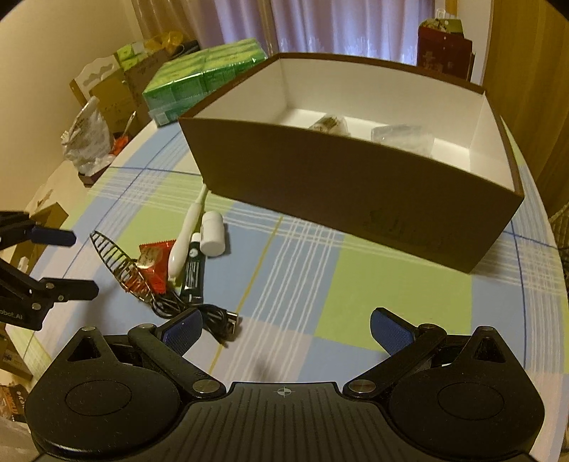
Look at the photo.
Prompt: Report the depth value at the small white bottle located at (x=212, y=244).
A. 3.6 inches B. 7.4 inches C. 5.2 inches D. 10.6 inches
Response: D

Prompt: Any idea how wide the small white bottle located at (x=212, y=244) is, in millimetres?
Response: 26 millimetres

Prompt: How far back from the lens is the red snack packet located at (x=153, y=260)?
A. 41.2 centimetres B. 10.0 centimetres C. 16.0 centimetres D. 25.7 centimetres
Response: D

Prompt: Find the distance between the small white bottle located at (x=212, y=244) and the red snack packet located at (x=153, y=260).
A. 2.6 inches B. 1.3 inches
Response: A

